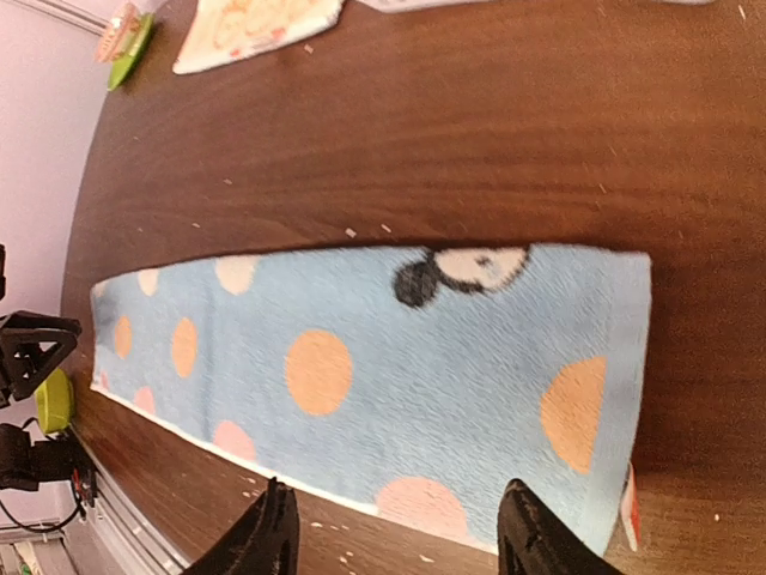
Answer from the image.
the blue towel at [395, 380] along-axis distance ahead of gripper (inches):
3
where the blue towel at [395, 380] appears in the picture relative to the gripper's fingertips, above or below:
above
